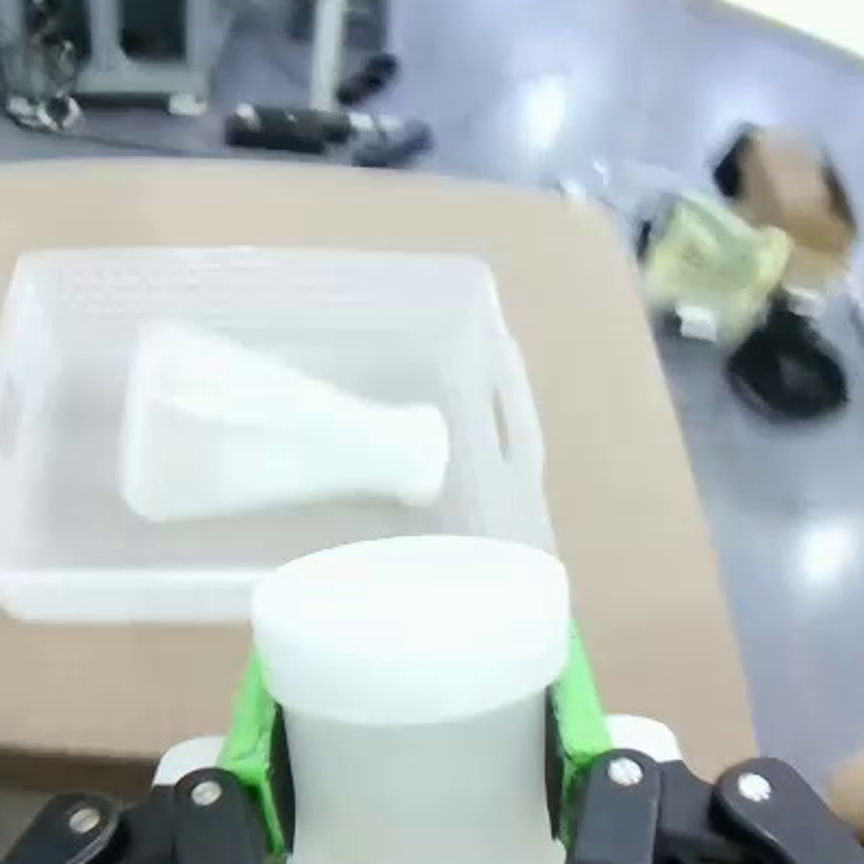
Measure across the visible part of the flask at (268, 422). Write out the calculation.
True span: about 17.0 cm
Edges: (124, 422), (446, 422)
Span in the image = 446 - 124 = 322 px
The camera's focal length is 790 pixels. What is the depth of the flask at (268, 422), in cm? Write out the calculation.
Distance = focal length * true span / span in the image = 790 * 17.0 / 322 = 41.7 cm
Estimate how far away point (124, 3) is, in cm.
188.7
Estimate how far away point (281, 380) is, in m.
0.39
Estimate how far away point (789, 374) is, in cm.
180.9
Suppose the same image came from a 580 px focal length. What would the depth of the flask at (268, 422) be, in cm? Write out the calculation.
Distance = focal length * true span / span in the image = 580 * 17.0 / 322 = 30.6 cm
